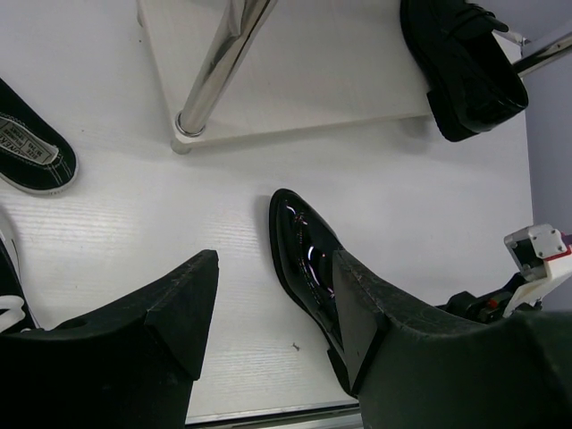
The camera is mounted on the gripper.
(1) In standard image coordinates, where y grows downward, which of the glossy black loafer at (x=305, y=243) or the silver leg at (x=245, y=17) has the larger y value?
Solution: the glossy black loafer
(2) If the photo is rotated 90 degrees clockwise, which ends up farther left: the silver leg at (x=245, y=17) or the glossy black loafer at (x=305, y=243)?
Solution: the glossy black loafer
(3) For which would a laser rangefinder at the camera measure a longer light flight time: the glossy black loafer at (x=305, y=243) or the silver leg at (x=245, y=17)?
Solution: the glossy black loafer
(4) In a depth map from this camera where larger values mean farther, would the glossy black loafer at (x=305, y=243) have a smaller value than the silver leg at (x=245, y=17)?
Solution: no
